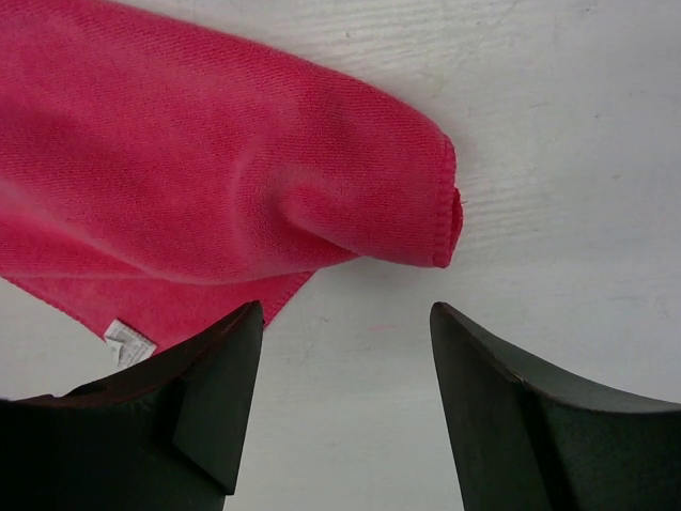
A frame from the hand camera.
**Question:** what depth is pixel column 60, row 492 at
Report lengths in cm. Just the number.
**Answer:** 5.2

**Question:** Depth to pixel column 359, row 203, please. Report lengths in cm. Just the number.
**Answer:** 16.3

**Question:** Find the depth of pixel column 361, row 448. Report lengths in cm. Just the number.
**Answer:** 23.9

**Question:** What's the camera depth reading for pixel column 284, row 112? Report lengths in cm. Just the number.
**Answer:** 15.9

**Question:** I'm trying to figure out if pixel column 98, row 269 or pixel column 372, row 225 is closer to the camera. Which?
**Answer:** pixel column 372, row 225

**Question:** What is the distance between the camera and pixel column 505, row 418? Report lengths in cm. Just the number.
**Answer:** 7.9

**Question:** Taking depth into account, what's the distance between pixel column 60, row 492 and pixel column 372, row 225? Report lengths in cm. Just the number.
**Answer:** 12.8

